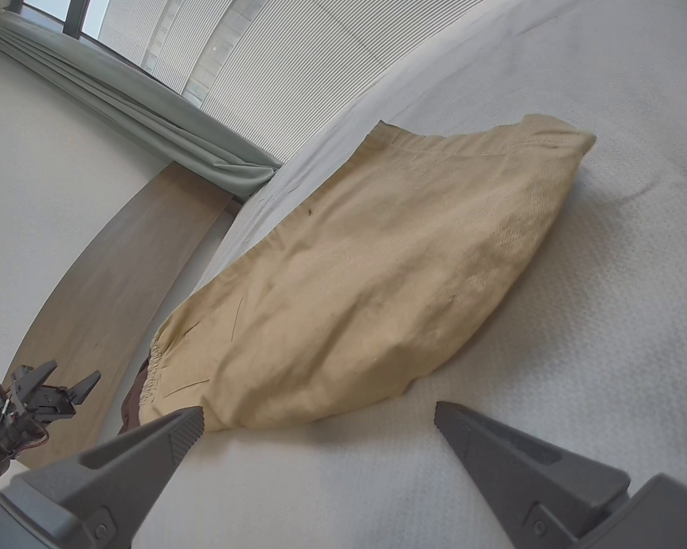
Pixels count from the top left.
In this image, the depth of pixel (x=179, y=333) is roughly 12.7 inches.
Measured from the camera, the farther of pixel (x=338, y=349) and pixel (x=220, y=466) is pixel (x=220, y=466).
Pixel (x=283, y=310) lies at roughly 6.6 inches from the camera.
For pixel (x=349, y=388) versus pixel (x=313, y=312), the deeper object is pixel (x=313, y=312).
